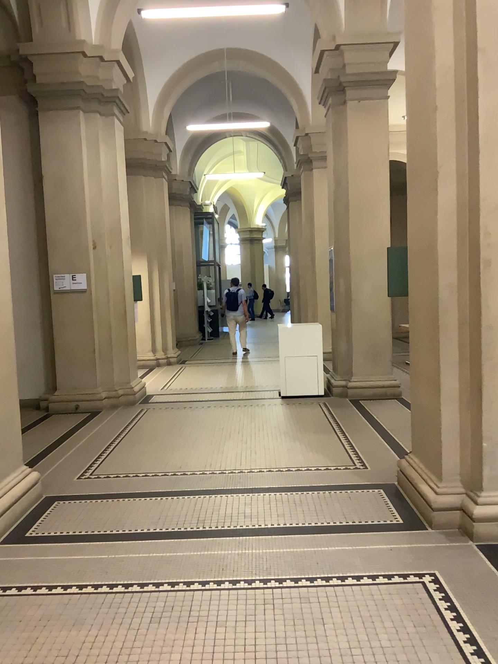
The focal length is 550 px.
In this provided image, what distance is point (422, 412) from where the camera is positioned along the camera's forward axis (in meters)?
3.83

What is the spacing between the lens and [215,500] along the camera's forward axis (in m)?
3.99

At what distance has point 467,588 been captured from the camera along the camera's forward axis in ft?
8.95

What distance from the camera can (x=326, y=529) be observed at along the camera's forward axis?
3.45 meters

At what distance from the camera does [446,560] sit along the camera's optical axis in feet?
9.86

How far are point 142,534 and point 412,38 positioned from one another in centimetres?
354

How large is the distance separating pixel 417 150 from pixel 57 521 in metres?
3.40

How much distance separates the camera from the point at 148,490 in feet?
13.9

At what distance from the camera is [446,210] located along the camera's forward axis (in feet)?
11.1

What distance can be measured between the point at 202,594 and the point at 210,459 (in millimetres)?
2164

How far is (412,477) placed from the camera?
3801 mm

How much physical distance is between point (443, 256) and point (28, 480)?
3276 millimetres

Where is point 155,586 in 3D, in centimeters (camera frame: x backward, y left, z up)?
(-285, 48, -135)

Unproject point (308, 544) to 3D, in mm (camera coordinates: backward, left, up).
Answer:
(-3246, -357, -1293)

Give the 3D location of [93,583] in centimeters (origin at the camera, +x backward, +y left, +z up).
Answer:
(-290, 81, -136)

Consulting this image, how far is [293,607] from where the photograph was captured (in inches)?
103

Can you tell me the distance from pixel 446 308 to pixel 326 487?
1637mm
